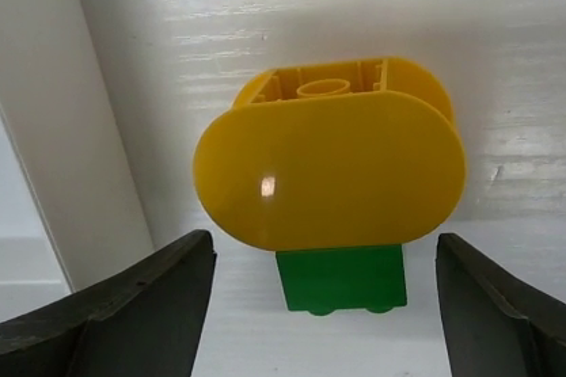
Operator: With a close-up lens at one fixed working distance, which of the yellow lego at (329, 170) or the green lego at (342, 278) would take more scanning to image completely?
Robot: the yellow lego
Operator: Scanning the photo bottom row first and moving up, which gets encountered earlier, the green lego at (342, 278) or the yellow lego at (329, 170)?
Robot: the green lego
Operator: Is the statement that the yellow lego at (329, 170) outsizes the green lego at (342, 278) in real life untrue?
Robot: no
